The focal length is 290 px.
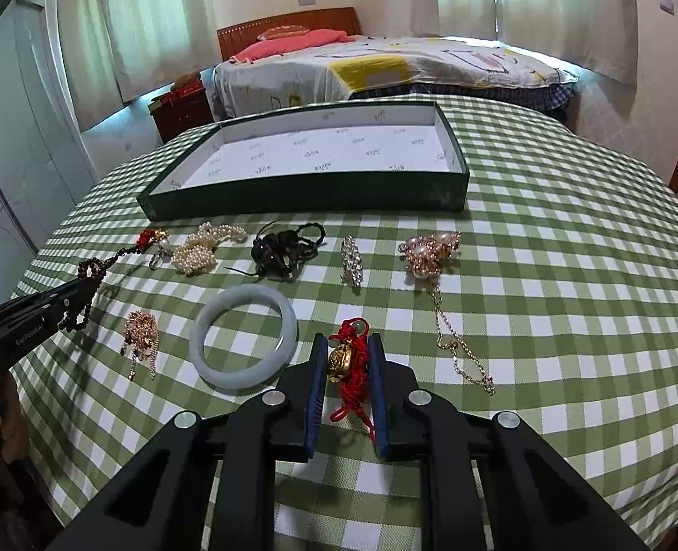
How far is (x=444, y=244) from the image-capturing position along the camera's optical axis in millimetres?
169

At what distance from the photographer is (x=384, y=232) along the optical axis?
208 millimetres

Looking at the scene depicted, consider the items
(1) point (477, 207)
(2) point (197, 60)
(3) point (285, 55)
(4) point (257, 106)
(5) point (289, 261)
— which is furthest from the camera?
(2) point (197, 60)

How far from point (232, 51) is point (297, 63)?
187.8cm

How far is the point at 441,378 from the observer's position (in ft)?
0.428

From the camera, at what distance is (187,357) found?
156mm

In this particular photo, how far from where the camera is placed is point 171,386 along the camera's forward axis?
14.4cm

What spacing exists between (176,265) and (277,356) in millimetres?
129

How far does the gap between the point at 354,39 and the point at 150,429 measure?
257.0 centimetres

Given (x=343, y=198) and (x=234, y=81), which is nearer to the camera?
(x=343, y=198)

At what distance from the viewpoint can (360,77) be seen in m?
0.566

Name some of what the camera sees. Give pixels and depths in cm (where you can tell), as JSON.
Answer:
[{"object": "white jade bangle", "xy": [244, 337]}, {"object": "red-cord gold charm", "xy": [342, 359]}, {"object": "green tray", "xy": [300, 194], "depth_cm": 22.6}]

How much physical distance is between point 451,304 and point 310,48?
215.2cm

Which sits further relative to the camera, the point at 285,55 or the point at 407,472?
the point at 285,55

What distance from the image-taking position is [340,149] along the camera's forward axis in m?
0.313

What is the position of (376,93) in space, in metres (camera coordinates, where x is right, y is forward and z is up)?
(0.089, 0.605, 0.446)

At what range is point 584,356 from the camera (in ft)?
0.383

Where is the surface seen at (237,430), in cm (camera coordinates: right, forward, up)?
(-2.5, 6.1, -3.8)
